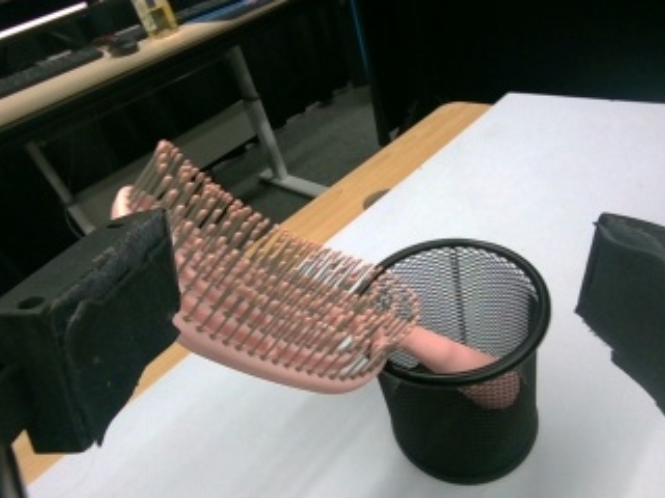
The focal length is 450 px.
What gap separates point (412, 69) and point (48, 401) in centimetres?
153.2

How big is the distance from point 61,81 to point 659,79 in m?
1.36

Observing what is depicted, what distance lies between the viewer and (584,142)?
1.490ft

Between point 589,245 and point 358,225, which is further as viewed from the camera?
point 358,225

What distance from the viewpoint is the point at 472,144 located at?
1.675ft

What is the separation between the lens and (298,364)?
0.506ft

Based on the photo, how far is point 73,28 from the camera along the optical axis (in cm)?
133.9

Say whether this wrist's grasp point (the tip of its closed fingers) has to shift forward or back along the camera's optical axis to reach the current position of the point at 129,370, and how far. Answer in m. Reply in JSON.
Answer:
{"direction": "back", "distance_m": 0.034}

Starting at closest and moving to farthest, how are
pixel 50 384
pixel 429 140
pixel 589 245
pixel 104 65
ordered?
pixel 50 384
pixel 589 245
pixel 429 140
pixel 104 65

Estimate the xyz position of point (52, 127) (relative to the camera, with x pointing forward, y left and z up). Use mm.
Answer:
(893, 545, 237)

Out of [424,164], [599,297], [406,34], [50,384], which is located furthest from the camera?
[406,34]

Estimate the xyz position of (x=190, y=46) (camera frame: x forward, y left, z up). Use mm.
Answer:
(1029, 322, 459)

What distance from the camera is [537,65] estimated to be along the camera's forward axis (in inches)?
45.90

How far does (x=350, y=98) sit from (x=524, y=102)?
2.14m

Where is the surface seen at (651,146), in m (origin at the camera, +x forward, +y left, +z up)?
(0.418, -0.305, 0.098)

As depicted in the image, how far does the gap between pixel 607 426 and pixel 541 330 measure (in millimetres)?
106

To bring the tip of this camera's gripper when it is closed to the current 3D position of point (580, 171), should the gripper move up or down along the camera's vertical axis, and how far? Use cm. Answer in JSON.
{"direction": "up", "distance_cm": 7.6}

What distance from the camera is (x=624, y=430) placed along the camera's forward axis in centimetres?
23.4

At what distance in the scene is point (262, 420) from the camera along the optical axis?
0.991ft

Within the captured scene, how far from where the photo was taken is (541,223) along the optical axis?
1.238 ft

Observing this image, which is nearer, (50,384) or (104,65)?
(50,384)

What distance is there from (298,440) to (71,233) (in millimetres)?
1527

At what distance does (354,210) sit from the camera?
1.647 feet

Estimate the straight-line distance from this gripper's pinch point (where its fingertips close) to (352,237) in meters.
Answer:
0.32

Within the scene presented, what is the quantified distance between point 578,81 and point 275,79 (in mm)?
1612

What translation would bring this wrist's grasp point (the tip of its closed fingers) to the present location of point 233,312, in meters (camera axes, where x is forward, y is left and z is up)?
(0.032, 0.044, -0.018)

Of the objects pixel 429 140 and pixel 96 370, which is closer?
pixel 96 370
